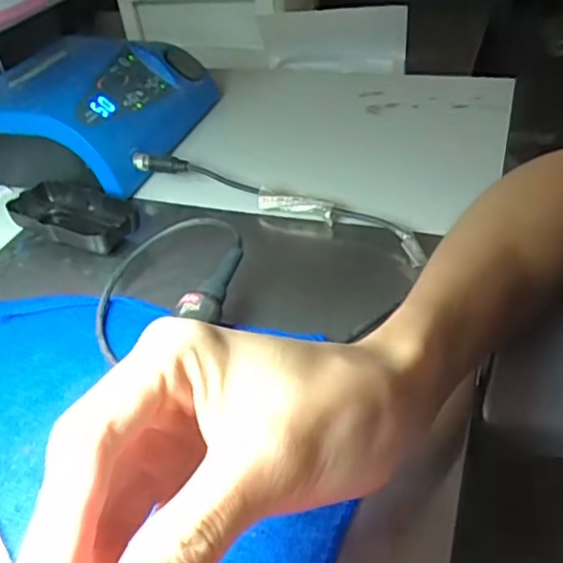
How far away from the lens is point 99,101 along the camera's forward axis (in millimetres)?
504

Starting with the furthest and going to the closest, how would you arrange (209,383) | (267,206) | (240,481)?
(267,206)
(209,383)
(240,481)

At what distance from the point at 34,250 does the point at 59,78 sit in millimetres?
171

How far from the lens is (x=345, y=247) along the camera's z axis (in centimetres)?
43.6

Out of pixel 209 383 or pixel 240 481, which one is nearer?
pixel 240 481

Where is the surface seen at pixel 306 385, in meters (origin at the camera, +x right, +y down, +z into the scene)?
(0.007, 0.032, 0.180)

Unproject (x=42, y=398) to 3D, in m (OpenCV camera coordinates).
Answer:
(-0.137, 0.067, 0.332)

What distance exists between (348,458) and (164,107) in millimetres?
464

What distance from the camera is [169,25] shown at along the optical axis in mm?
1130

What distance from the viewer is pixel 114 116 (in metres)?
0.51

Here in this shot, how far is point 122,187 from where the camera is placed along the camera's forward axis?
1.612ft

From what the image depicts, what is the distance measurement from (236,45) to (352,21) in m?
0.46

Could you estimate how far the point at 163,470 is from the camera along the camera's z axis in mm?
191

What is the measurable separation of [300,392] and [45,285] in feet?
1.01

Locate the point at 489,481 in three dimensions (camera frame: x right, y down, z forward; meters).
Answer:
(0.119, 0.114, 0.340)

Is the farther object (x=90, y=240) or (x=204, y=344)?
(x=90, y=240)

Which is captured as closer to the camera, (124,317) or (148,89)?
(124,317)

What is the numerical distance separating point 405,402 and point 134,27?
1.12 metres

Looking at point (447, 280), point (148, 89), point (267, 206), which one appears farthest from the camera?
point (148, 89)

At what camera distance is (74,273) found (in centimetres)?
43.1

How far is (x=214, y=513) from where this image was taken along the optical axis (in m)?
0.15

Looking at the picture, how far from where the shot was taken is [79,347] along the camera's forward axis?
1.179 feet

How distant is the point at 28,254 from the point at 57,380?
0.15 metres
